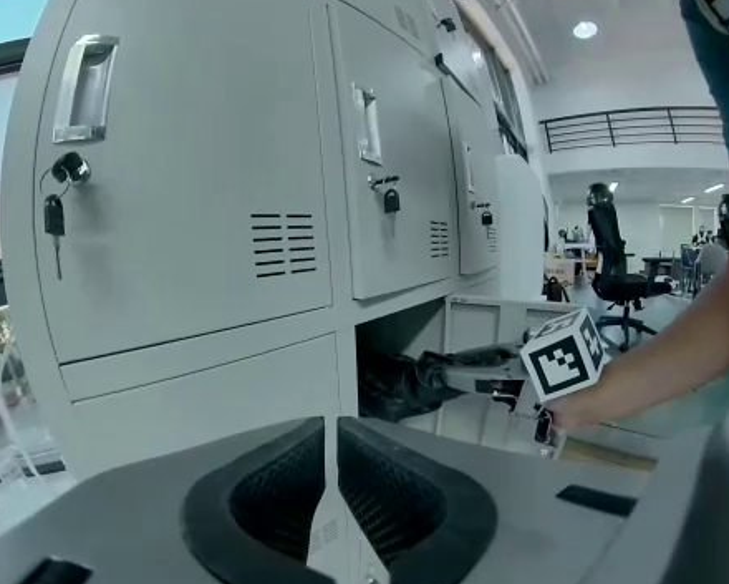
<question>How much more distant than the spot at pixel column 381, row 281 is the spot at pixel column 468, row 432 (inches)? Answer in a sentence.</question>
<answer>The distance from the camera to the spot at pixel column 468, row 432 minus the distance to the spot at pixel column 381, row 281 comes out to 7.0 inches.</answer>
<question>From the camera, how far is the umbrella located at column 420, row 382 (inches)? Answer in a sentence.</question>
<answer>The umbrella located at column 420, row 382 lies at roughly 14.6 inches from the camera.</answer>
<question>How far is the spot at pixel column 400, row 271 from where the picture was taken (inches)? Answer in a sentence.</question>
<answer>The camera is separated from the spot at pixel column 400, row 271 by 14.1 inches.</answer>
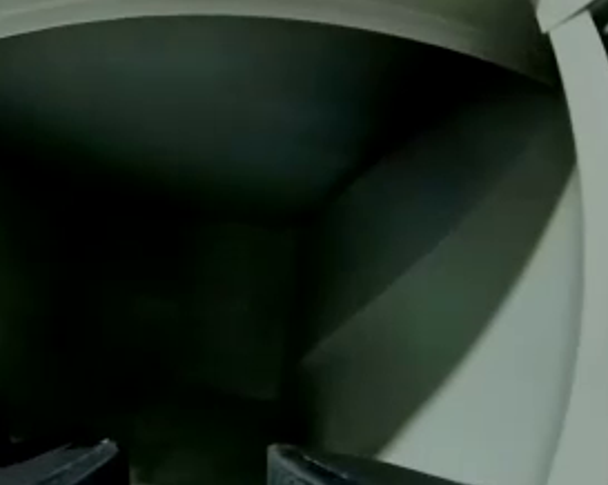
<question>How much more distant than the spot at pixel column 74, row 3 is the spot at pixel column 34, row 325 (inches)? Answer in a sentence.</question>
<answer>The distance from the camera to the spot at pixel column 34, row 325 minus the distance to the spot at pixel column 74, row 3 comes out to 7.3 inches.</answer>
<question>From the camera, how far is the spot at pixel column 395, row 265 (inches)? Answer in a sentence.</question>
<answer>The spot at pixel column 395, row 265 lies at roughly 7.7 inches from the camera.</answer>
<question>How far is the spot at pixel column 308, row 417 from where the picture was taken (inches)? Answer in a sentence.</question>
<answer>The camera is separated from the spot at pixel column 308, row 417 by 11.5 inches.</answer>
